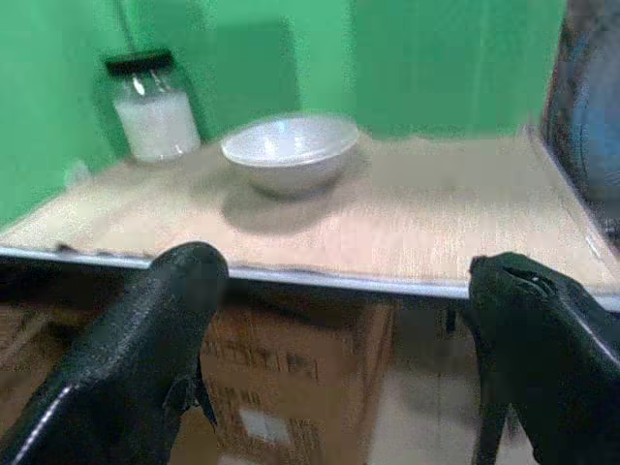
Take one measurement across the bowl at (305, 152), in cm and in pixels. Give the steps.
True size ~ 13.4 cm
Opposite edges: (238, 168), (357, 141)
Size in pixels = sqrt((357 - 238)**2 + (168 - 141)**2) = 122 px
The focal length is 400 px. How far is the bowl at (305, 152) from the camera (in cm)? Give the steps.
Depth = focal length * true size / size in pixels = 400 * 13.4 / 122 = 43.9 cm
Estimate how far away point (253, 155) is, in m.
0.51
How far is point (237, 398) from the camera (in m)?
0.75
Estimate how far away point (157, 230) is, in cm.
43.5
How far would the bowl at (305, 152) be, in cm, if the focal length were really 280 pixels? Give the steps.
Depth = focal length * true size / size in pixels = 280 * 13.4 / 122 = 30.8 cm
